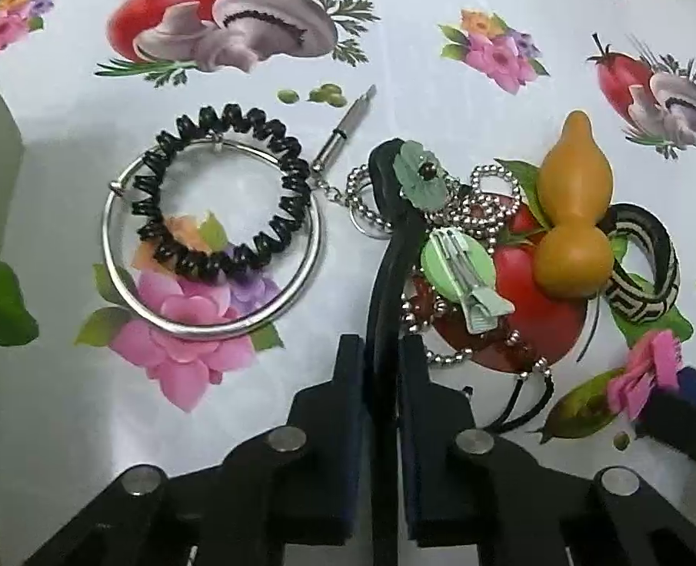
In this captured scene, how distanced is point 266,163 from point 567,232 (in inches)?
3.97

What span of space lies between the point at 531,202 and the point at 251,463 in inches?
5.49

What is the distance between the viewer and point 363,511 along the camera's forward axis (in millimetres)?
116

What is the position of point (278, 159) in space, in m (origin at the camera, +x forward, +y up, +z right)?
(0.148, 0.039, -0.023)

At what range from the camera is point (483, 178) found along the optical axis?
6.57 inches

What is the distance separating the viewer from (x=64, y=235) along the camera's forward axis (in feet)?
0.42

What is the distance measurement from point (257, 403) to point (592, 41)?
0.26 m

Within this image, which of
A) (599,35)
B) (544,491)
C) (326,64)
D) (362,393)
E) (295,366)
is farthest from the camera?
(599,35)

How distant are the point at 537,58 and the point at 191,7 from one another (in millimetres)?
167

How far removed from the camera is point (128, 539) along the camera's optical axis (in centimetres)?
5.8

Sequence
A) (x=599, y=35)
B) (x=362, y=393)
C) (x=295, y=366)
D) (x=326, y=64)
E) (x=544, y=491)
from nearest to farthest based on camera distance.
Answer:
(x=544, y=491) → (x=362, y=393) → (x=295, y=366) → (x=326, y=64) → (x=599, y=35)

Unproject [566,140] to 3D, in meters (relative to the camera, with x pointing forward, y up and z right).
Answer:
(0.160, 0.052, 0.082)

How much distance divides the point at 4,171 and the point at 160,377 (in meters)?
0.09

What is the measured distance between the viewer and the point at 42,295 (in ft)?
0.40

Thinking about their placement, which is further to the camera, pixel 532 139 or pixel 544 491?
pixel 532 139

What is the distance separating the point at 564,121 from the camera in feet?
0.63

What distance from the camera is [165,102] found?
0.499ft

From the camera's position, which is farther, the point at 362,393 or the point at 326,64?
the point at 326,64

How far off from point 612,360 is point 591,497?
10.0cm

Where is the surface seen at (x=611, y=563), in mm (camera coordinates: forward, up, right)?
(55, -44, 38)

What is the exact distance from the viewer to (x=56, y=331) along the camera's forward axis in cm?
11.9

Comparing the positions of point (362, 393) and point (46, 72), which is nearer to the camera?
point (362, 393)

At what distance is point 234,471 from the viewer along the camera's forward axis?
7.5 centimetres
